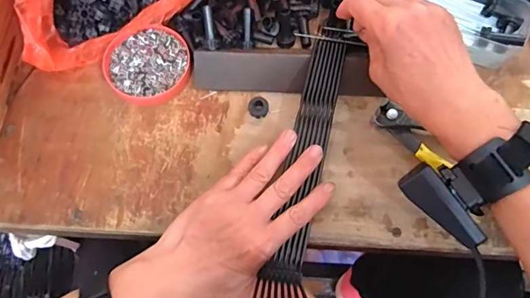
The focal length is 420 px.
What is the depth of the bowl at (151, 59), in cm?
40.6
